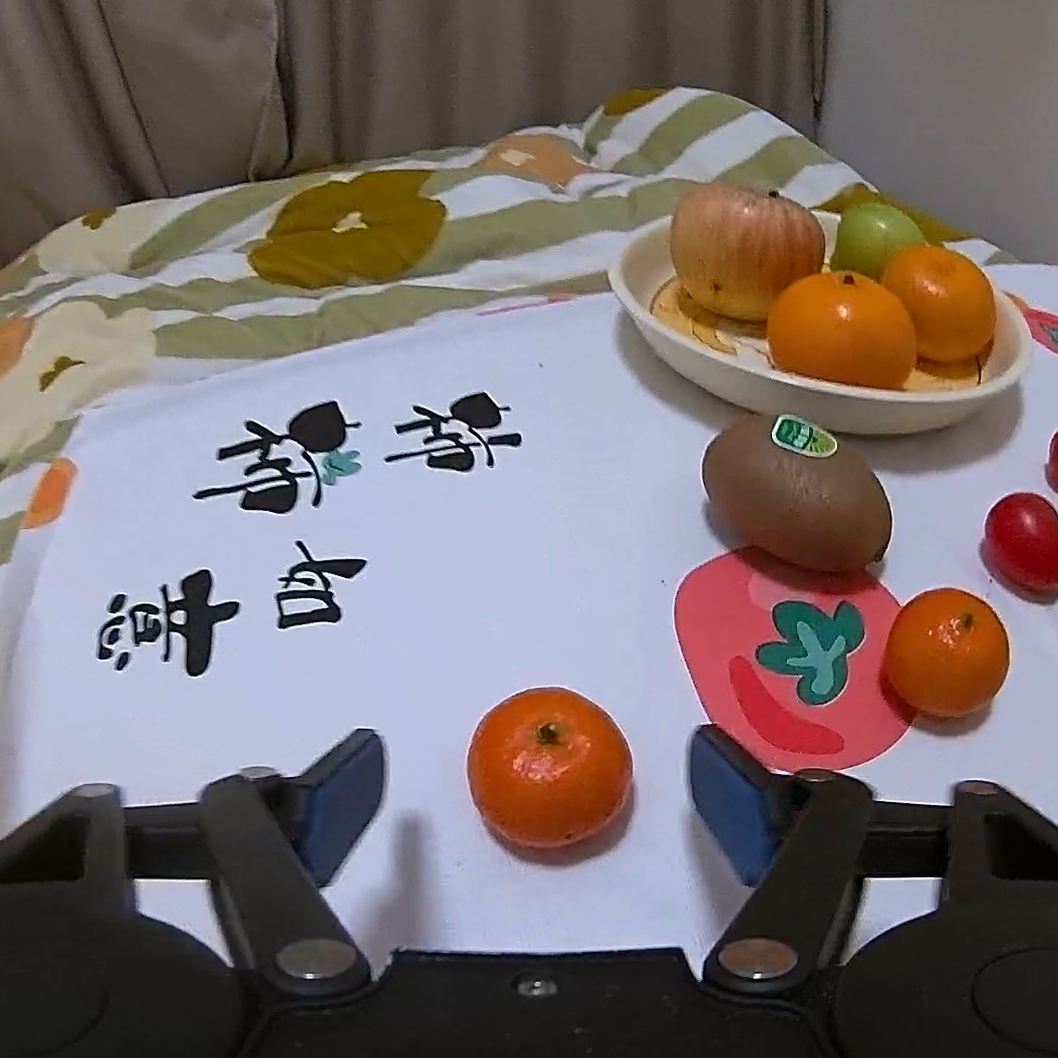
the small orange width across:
3.8 cm
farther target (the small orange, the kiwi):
the kiwi
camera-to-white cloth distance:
24.1 cm
